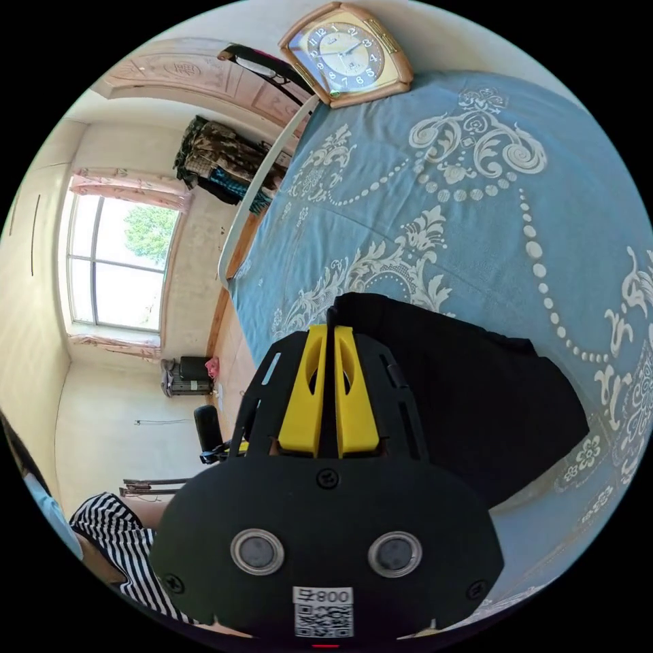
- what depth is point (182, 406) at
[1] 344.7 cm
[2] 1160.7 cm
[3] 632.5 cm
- 1
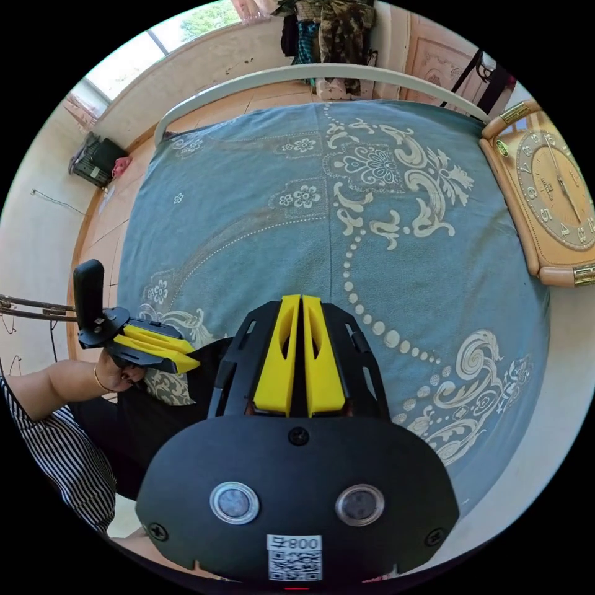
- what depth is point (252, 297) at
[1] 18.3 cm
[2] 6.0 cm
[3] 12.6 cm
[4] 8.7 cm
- 1
